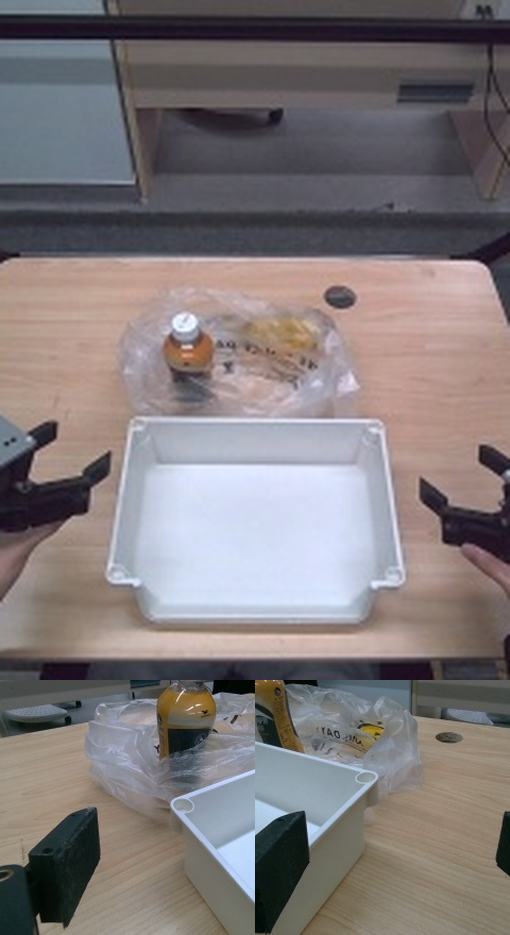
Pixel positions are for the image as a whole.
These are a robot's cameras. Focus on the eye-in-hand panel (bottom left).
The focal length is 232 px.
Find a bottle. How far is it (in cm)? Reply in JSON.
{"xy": [186, 718], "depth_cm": 20.7}
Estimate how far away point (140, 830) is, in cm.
26.7
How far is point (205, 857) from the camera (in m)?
0.171
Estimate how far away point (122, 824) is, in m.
0.273
